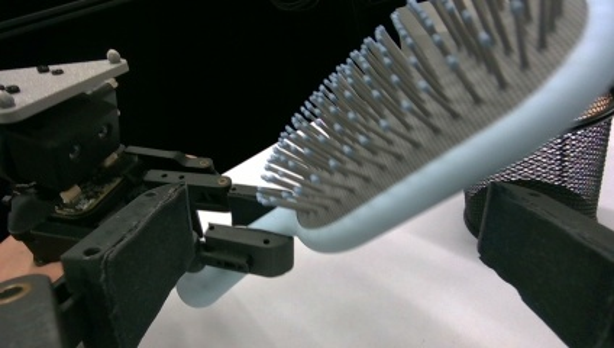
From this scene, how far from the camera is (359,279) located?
9.63 inches

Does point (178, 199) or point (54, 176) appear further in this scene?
point (54, 176)

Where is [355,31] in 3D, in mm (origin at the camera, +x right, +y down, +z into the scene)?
(225, -648, 1430)

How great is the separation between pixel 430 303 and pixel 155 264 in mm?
191

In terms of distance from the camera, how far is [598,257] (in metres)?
0.061

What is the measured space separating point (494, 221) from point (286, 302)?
0.194 metres

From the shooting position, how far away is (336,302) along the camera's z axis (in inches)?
9.15

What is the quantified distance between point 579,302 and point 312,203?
7.9 centimetres

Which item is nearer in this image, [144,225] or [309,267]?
[144,225]

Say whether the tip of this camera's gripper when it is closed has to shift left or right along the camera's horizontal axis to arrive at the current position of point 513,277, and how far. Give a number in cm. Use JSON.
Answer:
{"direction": "right", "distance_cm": 4.6}

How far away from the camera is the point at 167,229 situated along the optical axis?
7.8cm

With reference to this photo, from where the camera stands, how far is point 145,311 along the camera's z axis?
69mm

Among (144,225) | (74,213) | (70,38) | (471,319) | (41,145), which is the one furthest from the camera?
(70,38)

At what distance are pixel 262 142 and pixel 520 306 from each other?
1361 mm

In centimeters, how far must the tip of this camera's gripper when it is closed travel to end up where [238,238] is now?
5.2

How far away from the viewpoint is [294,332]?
0.726 ft

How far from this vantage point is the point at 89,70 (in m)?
0.143

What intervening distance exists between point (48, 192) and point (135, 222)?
11.3 cm

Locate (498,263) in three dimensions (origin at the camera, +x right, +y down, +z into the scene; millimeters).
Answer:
(54, 25, 88)

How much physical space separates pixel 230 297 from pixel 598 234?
0.258 m

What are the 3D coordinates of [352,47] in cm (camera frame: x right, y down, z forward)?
(22.1, -60.2, 149.8)

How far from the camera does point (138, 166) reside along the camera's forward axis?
0.575 feet

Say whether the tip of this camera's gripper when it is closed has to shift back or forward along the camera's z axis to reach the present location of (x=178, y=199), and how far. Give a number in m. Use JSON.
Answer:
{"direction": "back", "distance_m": 0.028}

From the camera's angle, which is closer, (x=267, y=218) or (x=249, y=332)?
(x=267, y=218)

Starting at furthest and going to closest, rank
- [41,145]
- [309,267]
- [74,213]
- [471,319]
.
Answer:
1. [309,267]
2. [471,319]
3. [74,213]
4. [41,145]

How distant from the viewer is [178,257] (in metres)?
0.084

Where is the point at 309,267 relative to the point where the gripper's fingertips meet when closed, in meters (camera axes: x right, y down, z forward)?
(-0.006, 0.075, 0.160)
